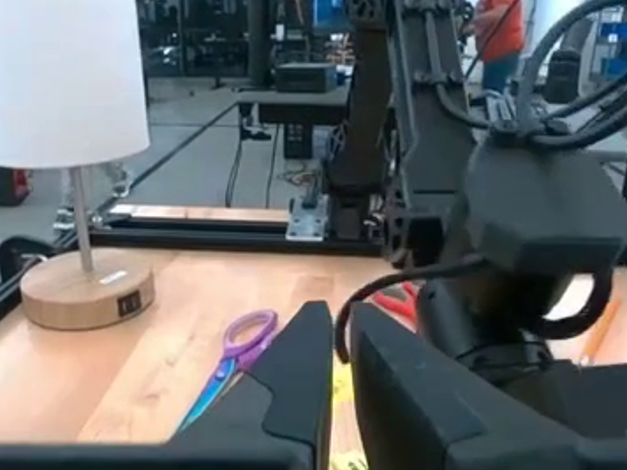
**If the end effector wanted to touch the purple-teal scissors, how should it shift along each of its own axes? [inches]**
2.2 inches left, 9.0 inches down, 14.1 inches forward

**What's the along-axis gap between the gripper tips and the yellow eraser seen at x=349, y=462? [inches]**
8.7 inches

**need to line the fingers up with the yellow eraser seen at x=349, y=462, which way, left or right?**
right

**Determine the vertical component, in the gripper camera image, of the yellow eraser seen at x=349, y=462's offset from the gripper's pointing line. [inches]**
9.1 inches down

